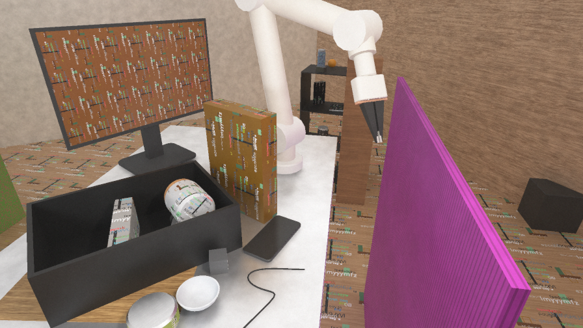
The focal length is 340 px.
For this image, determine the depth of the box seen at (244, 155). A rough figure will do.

approximately 82cm

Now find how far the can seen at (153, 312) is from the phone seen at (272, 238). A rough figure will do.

approximately 30cm

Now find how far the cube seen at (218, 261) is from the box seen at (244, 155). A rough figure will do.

approximately 26cm

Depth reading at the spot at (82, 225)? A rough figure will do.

approximately 81cm

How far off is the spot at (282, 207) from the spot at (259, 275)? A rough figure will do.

approximately 26cm

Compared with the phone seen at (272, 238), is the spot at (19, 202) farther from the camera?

yes

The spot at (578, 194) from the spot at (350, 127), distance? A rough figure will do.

approximately 152cm

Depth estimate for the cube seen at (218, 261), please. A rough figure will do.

approximately 70cm

